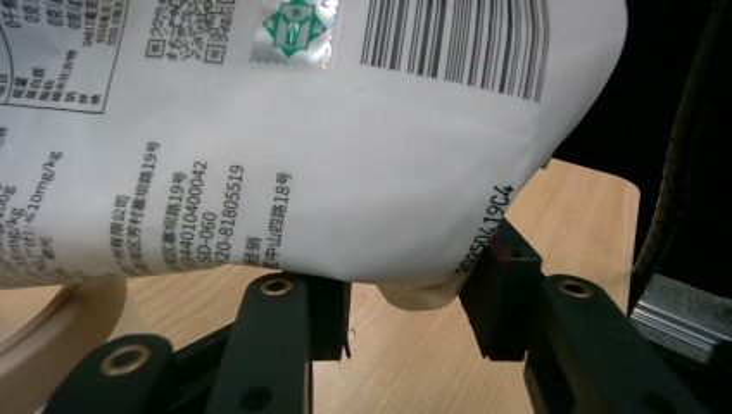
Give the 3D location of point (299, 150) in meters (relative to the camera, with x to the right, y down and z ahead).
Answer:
(-0.011, -0.009, 0.059)

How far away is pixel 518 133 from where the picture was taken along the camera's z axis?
6.2cm

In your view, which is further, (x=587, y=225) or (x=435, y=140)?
(x=587, y=225)

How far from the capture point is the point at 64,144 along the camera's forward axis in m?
0.056

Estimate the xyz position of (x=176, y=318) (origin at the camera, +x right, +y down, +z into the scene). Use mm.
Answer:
(-104, 61, 204)

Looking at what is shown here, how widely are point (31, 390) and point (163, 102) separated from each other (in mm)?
78

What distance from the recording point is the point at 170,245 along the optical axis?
5.7 cm

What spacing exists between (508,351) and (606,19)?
0.063m

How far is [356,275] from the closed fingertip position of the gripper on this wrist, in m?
0.049

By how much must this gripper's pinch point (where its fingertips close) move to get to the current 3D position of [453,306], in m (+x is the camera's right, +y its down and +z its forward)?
(0.041, 0.051, 0.107)

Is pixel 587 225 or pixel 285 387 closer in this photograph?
pixel 285 387

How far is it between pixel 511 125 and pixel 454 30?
18mm

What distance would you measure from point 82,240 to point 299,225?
32 millimetres

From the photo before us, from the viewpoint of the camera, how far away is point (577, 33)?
0.197ft

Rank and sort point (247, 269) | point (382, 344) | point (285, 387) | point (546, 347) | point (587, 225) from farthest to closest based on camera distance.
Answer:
point (587, 225) > point (247, 269) > point (382, 344) > point (546, 347) > point (285, 387)

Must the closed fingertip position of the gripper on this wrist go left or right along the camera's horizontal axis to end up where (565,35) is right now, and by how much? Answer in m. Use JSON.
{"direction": "right", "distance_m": 0.023}

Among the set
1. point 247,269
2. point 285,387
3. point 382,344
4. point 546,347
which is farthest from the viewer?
point 247,269

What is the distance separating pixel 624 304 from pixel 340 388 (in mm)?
182

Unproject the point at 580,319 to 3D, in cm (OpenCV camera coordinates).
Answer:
(3.5, 1.8, 6.0)

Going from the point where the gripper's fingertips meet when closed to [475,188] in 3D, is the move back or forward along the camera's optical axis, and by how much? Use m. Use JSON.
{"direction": "back", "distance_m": 0.050}

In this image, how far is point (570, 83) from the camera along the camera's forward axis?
6.1 centimetres

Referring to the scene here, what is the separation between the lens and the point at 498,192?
0.065 metres

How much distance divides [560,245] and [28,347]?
0.949ft

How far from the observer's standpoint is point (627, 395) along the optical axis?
4.6cm

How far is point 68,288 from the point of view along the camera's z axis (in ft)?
0.322

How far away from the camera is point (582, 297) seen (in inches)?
2.59
